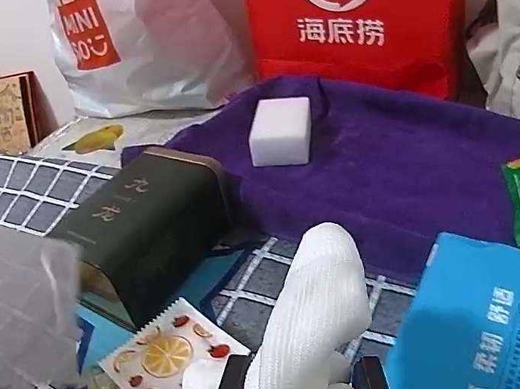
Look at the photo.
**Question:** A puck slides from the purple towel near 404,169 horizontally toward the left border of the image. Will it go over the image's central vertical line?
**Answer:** Yes

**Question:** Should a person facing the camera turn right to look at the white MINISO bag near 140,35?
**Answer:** Yes

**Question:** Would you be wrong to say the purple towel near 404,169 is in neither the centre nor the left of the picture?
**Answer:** No

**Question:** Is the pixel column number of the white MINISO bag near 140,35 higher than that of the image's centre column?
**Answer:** No

